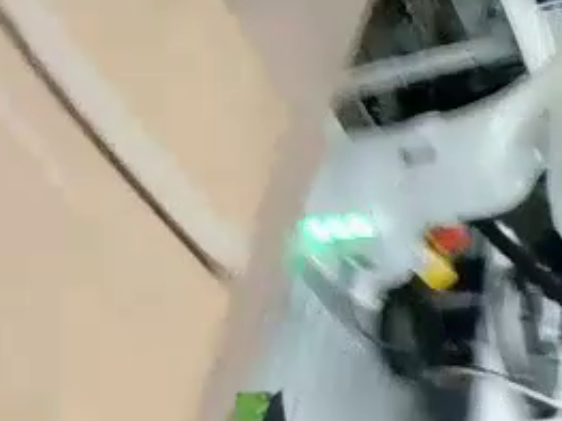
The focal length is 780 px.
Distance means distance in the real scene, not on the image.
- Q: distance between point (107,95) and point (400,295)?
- around 77.3 cm
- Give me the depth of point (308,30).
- around 66.7 cm
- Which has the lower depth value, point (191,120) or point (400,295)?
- point (191,120)
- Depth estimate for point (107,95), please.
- around 29.7 cm
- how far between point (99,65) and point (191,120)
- around 5.6 cm
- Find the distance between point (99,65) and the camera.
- around 29.5 cm
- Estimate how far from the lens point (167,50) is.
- around 33.2 cm
